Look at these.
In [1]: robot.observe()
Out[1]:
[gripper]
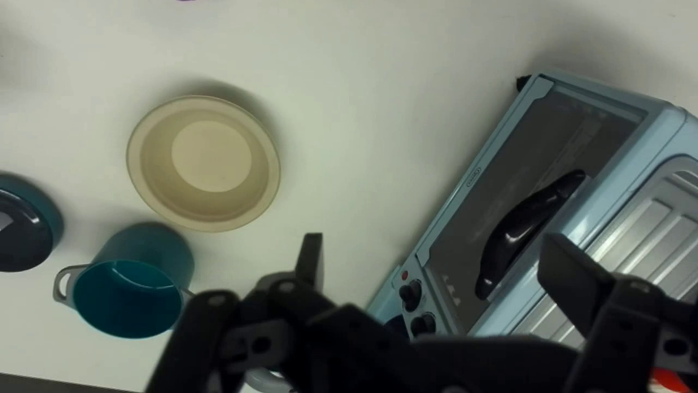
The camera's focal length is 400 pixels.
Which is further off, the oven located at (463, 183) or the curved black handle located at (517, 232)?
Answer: the oven
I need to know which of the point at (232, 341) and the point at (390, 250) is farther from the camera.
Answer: the point at (390, 250)
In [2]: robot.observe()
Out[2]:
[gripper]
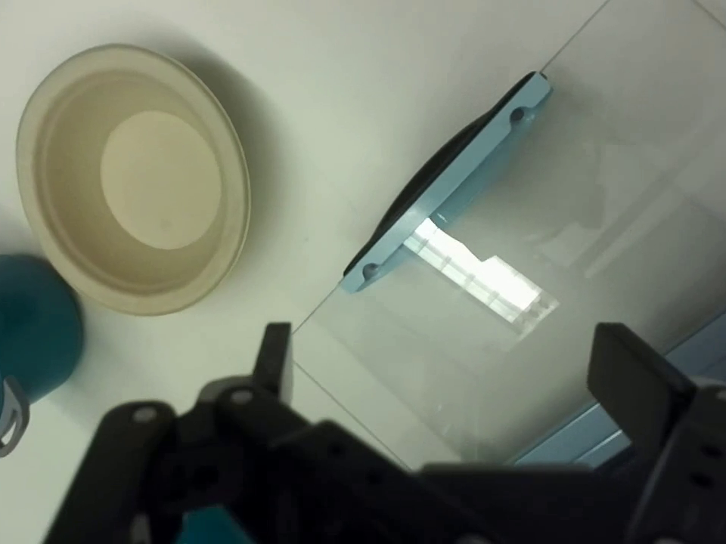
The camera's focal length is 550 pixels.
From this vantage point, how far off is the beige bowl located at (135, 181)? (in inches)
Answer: 14.1 in
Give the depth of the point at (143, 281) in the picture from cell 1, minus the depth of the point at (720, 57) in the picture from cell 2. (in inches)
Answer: 10.1 in
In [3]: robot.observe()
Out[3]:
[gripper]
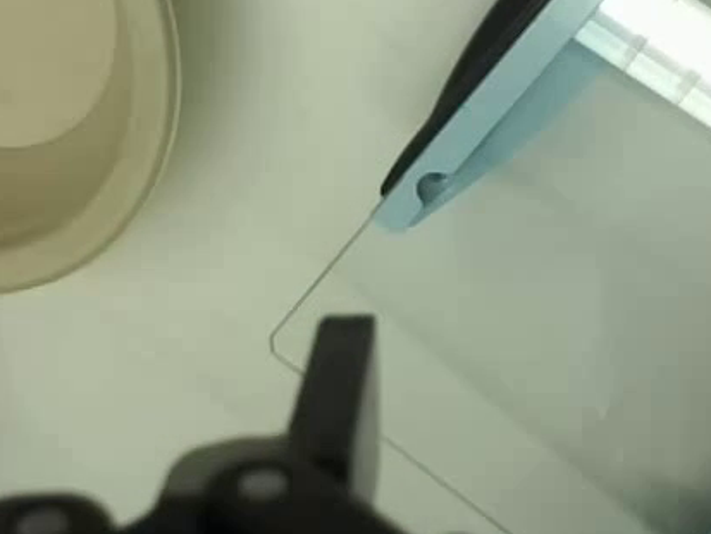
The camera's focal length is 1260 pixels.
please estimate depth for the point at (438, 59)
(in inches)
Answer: 14.1 in
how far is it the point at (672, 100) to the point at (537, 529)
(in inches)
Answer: 6.0 in
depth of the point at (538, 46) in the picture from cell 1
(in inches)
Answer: 17.5 in
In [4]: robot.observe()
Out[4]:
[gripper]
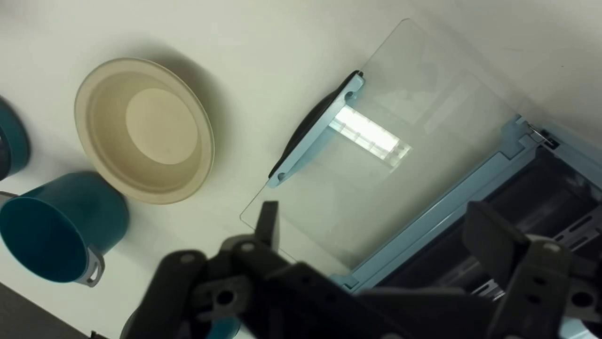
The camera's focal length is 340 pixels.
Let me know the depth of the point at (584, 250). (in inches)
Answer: 10.8 in
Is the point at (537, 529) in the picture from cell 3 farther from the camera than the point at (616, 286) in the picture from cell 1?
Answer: yep
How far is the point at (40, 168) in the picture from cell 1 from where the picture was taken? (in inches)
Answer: 17.7 in
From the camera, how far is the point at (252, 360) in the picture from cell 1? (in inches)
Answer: 4.5 in
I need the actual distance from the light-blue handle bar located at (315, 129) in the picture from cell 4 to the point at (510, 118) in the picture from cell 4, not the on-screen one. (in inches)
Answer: 7.1 in
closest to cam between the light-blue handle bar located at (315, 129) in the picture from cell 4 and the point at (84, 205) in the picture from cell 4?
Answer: the light-blue handle bar located at (315, 129) in the picture from cell 4
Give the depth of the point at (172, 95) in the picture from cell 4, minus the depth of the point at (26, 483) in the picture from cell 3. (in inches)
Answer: -3.8 in
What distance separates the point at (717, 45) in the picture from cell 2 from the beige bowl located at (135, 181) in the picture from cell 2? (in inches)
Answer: 12.9 in
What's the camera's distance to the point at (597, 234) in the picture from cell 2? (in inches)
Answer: 11.8 in
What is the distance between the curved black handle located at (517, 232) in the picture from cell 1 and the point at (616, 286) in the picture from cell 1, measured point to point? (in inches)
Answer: 8.6 in
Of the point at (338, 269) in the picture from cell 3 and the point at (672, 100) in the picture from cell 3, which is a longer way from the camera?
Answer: the point at (338, 269) in the picture from cell 3
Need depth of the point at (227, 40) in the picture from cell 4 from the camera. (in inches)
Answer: 13.4 in
